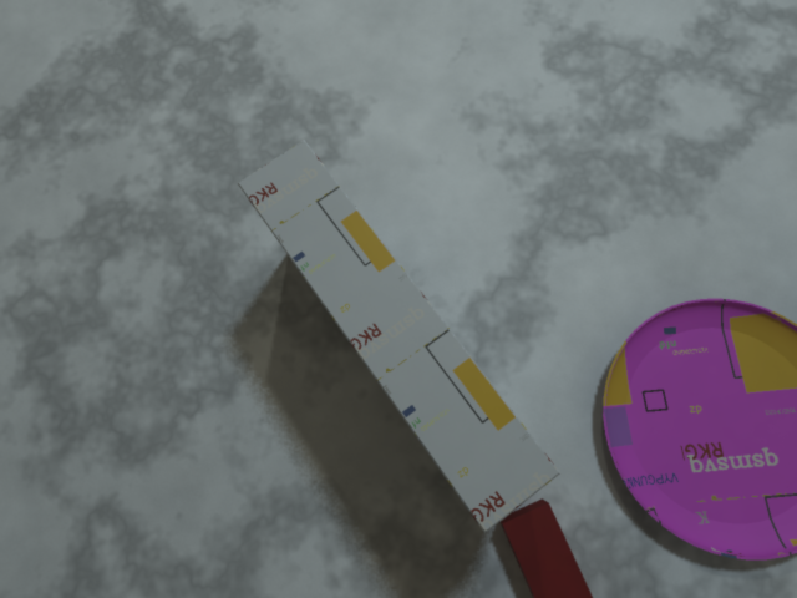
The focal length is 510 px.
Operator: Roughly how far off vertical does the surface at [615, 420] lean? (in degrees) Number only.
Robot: 66
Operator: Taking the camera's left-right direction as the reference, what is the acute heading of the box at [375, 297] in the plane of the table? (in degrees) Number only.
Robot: 54
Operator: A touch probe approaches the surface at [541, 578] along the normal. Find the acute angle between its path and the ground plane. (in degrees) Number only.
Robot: 90
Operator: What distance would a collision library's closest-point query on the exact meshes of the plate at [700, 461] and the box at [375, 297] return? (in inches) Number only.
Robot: 2.2
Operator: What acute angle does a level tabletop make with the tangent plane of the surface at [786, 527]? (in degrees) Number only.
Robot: 22
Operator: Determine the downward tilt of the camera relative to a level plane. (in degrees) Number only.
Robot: 76
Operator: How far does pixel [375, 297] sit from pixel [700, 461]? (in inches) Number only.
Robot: 9.5
